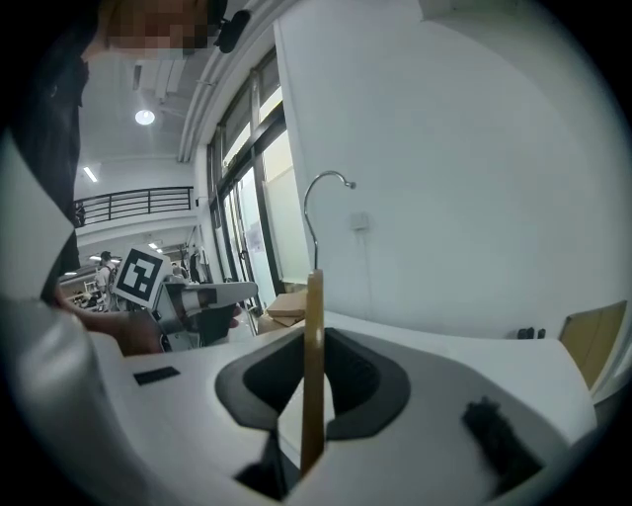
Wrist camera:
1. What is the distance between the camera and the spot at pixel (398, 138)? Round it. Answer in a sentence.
The distance from the camera to the spot at pixel (398, 138) comes out to 0.52 meters.
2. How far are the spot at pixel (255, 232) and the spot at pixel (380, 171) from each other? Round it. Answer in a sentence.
The distance separating the spot at pixel (255, 232) and the spot at pixel (380, 171) is roughly 1.86 meters.
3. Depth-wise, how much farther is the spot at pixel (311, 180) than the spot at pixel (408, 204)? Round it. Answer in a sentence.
With the spot at pixel (408, 204) set to zero depth, the spot at pixel (311, 180) sits at 0.30 meters.
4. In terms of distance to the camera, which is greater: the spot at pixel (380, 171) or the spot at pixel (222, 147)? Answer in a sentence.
Looking at the spot at pixel (380, 171) and the spot at pixel (222, 147), the one further back is the spot at pixel (222, 147).
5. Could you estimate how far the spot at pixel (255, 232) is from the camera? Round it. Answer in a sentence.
Measured from the camera, the spot at pixel (255, 232) is 2.03 meters away.
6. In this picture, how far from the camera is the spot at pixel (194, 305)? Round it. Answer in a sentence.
The spot at pixel (194, 305) has a depth from the camera of 0.15 meters.
